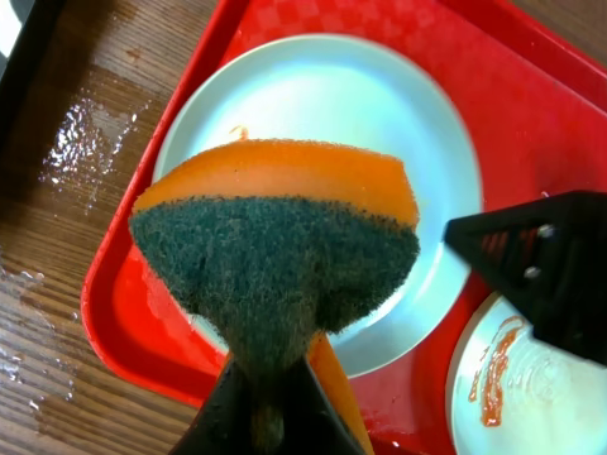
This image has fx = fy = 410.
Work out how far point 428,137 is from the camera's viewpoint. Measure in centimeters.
Approximately 25.7 cm.
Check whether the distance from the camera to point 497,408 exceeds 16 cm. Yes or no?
yes
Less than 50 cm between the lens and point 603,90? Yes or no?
yes
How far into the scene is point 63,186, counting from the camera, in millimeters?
The camera is 214 mm from point 63,186.
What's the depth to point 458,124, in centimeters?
Roughly 25.5 cm.
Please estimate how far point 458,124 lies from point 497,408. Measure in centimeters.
About 19.8 cm, straight-line.
